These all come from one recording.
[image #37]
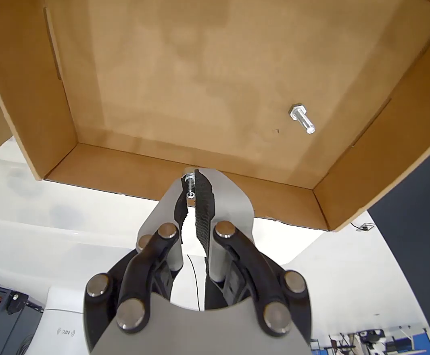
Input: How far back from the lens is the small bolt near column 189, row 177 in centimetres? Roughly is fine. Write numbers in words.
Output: thirteen centimetres
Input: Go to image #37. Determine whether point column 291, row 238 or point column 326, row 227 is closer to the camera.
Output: point column 326, row 227
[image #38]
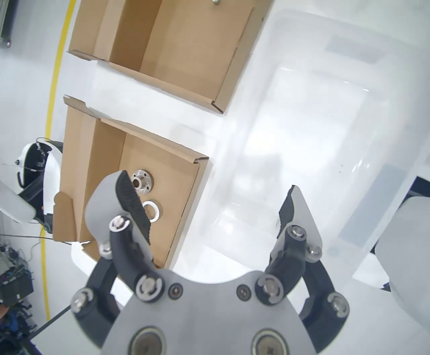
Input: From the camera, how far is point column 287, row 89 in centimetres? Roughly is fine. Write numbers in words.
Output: twenty-five centimetres
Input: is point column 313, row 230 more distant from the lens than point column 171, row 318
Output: yes
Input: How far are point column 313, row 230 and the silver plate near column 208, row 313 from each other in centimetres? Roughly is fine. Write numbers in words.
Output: seven centimetres
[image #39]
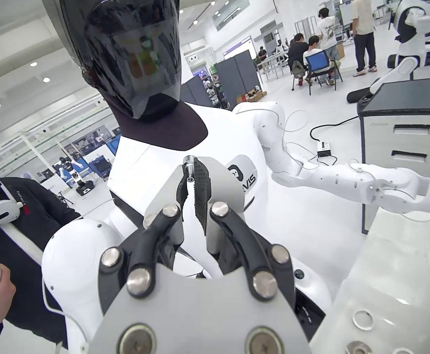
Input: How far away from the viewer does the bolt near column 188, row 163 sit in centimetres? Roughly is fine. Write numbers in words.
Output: thirteen centimetres
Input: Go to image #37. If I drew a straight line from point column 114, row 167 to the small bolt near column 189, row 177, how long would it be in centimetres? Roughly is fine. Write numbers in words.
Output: twelve centimetres
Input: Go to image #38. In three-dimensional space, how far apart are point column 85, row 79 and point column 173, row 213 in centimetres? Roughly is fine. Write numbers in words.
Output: one hundred sixty centimetres
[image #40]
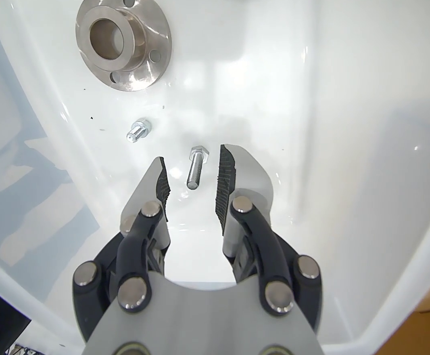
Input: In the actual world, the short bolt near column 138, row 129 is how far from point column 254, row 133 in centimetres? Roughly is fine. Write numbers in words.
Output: eight centimetres
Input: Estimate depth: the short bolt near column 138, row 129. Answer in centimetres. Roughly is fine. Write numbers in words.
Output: fourteen centimetres
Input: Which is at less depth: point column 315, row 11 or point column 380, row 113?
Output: point column 315, row 11
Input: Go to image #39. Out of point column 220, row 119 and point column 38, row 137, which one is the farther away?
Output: point column 38, row 137
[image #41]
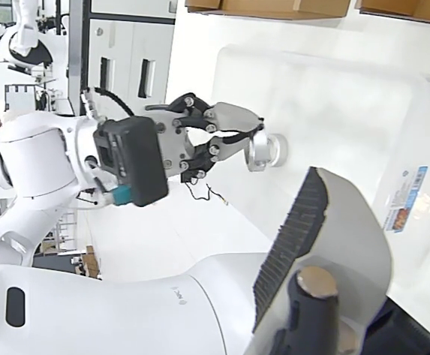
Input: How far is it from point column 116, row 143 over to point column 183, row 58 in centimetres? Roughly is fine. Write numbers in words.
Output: sixty-one centimetres
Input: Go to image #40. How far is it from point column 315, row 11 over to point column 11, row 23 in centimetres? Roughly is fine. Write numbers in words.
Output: nineteen centimetres
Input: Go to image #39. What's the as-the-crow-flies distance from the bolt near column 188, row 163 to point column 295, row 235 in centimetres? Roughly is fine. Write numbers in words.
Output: one hundred forty-one centimetres
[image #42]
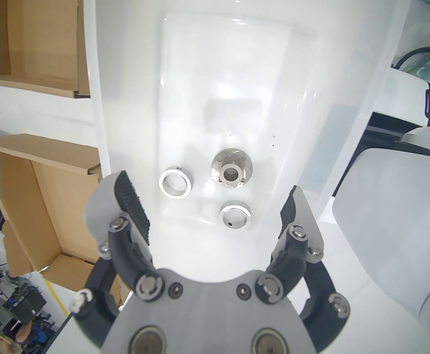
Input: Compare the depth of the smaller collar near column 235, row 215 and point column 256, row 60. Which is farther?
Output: the smaller collar near column 235, row 215
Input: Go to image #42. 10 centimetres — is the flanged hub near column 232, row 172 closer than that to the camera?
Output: no
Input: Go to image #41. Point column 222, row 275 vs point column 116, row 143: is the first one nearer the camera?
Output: no
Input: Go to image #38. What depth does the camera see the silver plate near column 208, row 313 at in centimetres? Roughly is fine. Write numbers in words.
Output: five centimetres
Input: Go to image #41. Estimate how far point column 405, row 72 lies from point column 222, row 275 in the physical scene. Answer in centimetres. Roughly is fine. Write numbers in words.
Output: thirty-four centimetres
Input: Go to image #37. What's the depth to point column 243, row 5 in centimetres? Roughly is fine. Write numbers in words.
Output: fourteen centimetres
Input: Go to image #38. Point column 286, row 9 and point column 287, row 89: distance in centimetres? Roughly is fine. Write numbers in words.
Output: thirteen centimetres
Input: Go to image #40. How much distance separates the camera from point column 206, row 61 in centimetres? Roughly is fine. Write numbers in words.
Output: eleven centimetres
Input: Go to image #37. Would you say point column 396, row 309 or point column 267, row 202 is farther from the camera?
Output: point column 396, row 309
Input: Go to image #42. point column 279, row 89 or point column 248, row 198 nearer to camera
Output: point column 279, row 89
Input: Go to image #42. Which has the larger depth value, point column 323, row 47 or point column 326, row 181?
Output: point column 326, row 181
